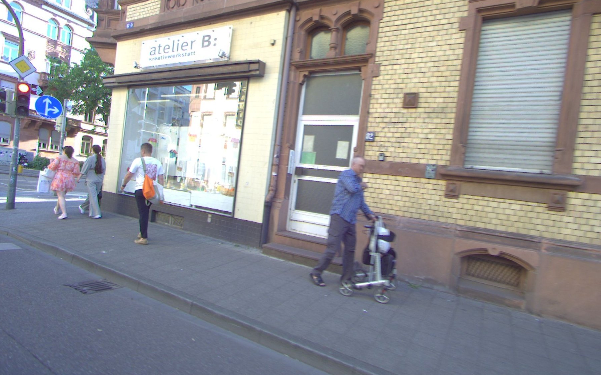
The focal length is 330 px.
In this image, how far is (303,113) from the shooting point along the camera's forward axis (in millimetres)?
6417

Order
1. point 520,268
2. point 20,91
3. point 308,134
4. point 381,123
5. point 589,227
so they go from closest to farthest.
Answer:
point 589,227 → point 520,268 → point 381,123 → point 308,134 → point 20,91

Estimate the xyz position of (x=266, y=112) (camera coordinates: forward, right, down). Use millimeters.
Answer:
(6340, -656, -1385)

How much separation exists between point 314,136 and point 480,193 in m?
2.97

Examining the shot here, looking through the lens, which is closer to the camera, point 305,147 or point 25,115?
point 305,147

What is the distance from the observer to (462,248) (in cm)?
459

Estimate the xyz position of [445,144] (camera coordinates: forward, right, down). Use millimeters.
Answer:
(4875, 2150, -615)

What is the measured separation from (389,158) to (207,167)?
455cm

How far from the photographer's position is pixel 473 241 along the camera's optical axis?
4.54m

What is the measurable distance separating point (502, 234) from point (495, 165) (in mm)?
955

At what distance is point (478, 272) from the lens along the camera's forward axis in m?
4.69

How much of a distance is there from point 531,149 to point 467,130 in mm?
847

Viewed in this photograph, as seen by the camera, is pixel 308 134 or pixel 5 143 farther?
pixel 5 143

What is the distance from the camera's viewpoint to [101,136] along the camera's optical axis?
41.8 m

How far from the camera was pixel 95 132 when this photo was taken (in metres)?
41.2

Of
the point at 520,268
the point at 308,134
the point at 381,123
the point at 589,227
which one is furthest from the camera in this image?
the point at 308,134

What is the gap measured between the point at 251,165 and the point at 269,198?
76 centimetres

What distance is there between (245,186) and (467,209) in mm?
3945

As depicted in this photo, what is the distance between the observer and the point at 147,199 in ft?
19.0

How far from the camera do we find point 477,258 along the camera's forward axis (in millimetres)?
4703

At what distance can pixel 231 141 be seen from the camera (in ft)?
23.3

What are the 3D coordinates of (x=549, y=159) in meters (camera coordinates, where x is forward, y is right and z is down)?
(4.39, 3.33, -0.36)
